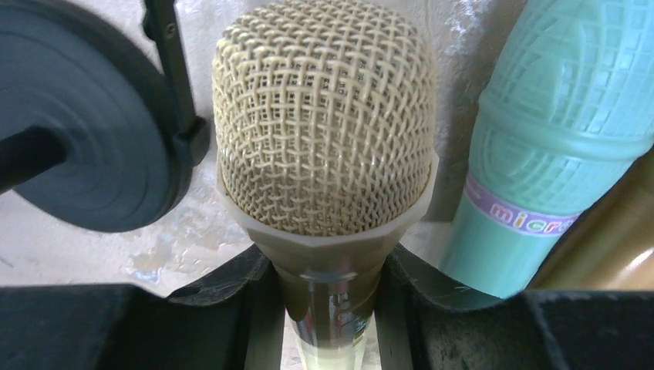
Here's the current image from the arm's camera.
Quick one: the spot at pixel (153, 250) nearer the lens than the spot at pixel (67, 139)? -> No.
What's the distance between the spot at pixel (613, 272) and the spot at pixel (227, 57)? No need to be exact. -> 138 mm.
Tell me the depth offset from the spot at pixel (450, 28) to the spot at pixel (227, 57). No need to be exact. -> -48 mm.
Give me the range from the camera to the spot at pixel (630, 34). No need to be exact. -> 72 mm.
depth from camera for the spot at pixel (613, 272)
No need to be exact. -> 114 mm.
